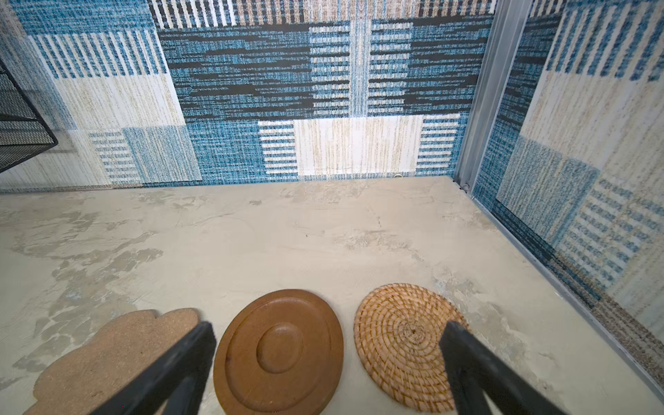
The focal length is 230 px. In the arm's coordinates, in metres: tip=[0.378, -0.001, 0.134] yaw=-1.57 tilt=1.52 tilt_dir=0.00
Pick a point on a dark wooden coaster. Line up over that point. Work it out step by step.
Dark wooden coaster: at (280, 352)
Going straight down, the gripper lands: below the image
Offset right in the image ≈ -0.044 m
Offset up in the image ≈ 0.061 m
Image right, in the arm's axes = (cos(yaw), sin(yaw)) = (cos(-1.57), sin(-1.57)) = (0.001, -1.000)
Image up, in the arm's axes = (-sin(yaw), cos(yaw)) = (1.000, 0.001)
Move = offset right × image right + offset up × image up = -0.044 × (0.001, -1.000) + 0.061 × (1.000, 0.001) = (0.061, 0.044) m
Goal = tip + move = (0.378, -0.001) + (0.061, 0.044) = (0.439, 0.043) m
Distance to move = √(0.061² + 0.044²) = 0.075 m
Lined up to begin with (within 0.02 m)? 0.075 ≥ 0.02, so no
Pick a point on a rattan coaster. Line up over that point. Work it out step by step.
Rattan coaster: at (404, 314)
Going straight down, the gripper lands: below the image
Offset right in the image ≈ 0.074 m
Offset up in the image ≈ 0.090 m
Image right, in the arm's axes = (cos(yaw), sin(yaw)) = (cos(-1.57), sin(-1.57)) = (0.001, -1.000)
Image up, in the arm's axes = (-sin(yaw), cos(yaw)) = (1.000, 0.001)
Move = offset right × image right + offset up × image up = 0.074 × (0.001, -1.000) + 0.090 × (1.000, 0.001) = (0.090, -0.074) m
Goal = tip + move = (0.378, -0.001) + (0.090, -0.074) = (0.468, -0.075) m
Distance to move = √(0.090² + (-0.074)²) = 0.117 m
Lined up to begin with (within 0.02 m)? 0.117 ≥ 0.02, so no
